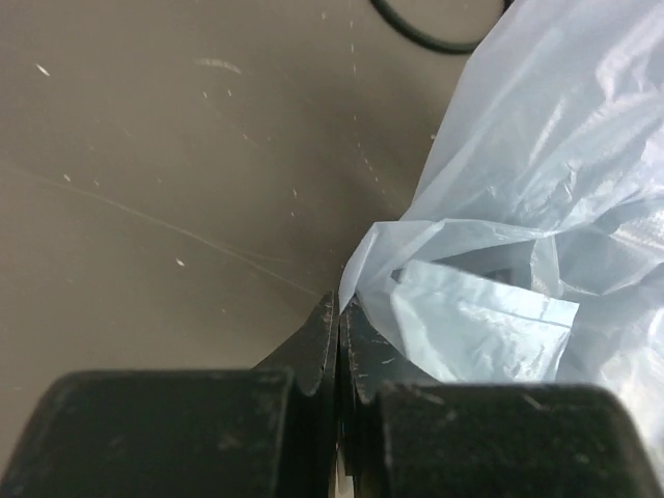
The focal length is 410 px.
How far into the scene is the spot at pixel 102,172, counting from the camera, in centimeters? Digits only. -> 32.0
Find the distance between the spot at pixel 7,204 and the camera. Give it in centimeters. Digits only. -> 29.8
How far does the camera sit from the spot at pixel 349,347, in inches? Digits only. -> 3.7
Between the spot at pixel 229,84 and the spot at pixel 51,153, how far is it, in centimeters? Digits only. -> 15.4
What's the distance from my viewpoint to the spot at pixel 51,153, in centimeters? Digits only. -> 31.2
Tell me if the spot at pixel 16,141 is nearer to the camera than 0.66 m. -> Yep
